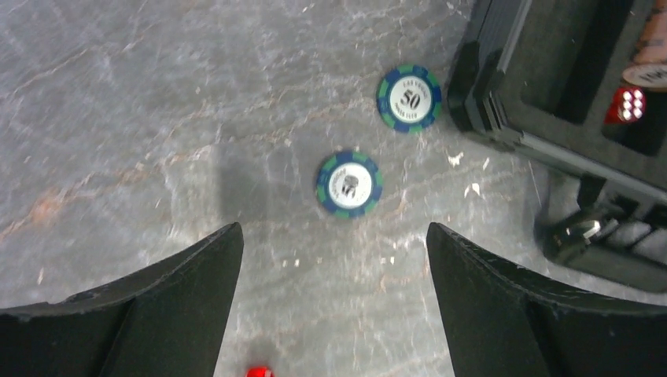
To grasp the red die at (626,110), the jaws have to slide right.
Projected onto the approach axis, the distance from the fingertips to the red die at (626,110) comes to 6.5 centimeters.
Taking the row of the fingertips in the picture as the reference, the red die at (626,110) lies above it.
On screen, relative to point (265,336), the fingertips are higher.
